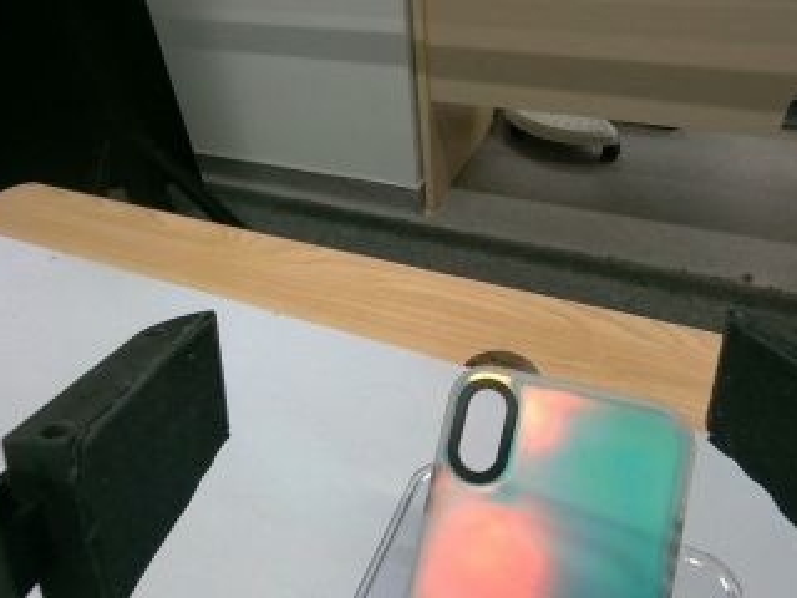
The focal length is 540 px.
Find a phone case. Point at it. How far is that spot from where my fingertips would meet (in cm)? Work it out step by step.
Where the fingertips would meet: pixel (462, 329), depth ≈ 11.2 cm
Phone case: pixel (554, 507), depth ≈ 15.6 cm
Forward = object depth - fingertip depth = 15.6 - 11.2 = 4.4 cm
Right of the fingertips ≈ 3.0 cm
Down from the fingertips ≈ 5.4 cm
Total distance = √(forward² + right² + down²) = √(4.4² + 3.0² + 5.4²) = 7.6 cm
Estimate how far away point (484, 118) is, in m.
1.80
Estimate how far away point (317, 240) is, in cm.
149.9
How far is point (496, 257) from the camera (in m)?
1.40
